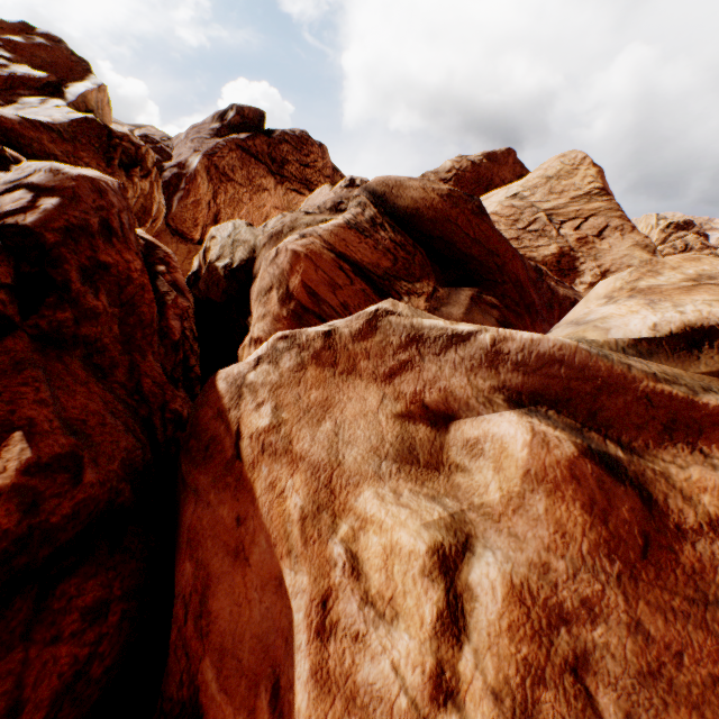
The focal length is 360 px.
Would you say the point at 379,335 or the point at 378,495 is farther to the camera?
the point at 379,335

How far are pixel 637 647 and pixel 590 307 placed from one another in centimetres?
426

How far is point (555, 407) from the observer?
4.03 m

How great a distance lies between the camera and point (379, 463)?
4.77 meters

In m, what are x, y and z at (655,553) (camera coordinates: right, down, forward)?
(2.63, 1.72, 3.19)

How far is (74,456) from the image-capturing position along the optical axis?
4.28m

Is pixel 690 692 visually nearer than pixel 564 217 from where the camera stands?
Yes

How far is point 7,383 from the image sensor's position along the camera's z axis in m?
4.17

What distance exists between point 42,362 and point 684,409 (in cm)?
743

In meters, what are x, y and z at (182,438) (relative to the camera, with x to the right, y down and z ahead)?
(-3.77, 1.69, 7.66)

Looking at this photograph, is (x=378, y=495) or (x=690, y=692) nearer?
(x=690, y=692)

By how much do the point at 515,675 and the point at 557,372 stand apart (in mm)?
2916

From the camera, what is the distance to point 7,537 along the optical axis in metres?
3.47

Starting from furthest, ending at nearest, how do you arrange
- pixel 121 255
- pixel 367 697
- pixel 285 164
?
pixel 285 164 > pixel 121 255 > pixel 367 697

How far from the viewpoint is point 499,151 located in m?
59.9

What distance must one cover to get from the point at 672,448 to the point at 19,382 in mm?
7090

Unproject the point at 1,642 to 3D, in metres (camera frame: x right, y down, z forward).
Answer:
(-3.41, 2.69, 3.42)

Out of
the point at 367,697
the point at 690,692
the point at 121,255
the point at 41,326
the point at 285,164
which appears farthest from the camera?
the point at 285,164

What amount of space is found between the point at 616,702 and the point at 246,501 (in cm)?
430

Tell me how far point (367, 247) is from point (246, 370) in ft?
20.4

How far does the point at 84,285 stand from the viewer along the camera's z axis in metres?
5.61

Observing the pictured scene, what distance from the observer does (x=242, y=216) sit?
31.6 m

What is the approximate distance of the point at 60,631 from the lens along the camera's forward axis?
3.79 m
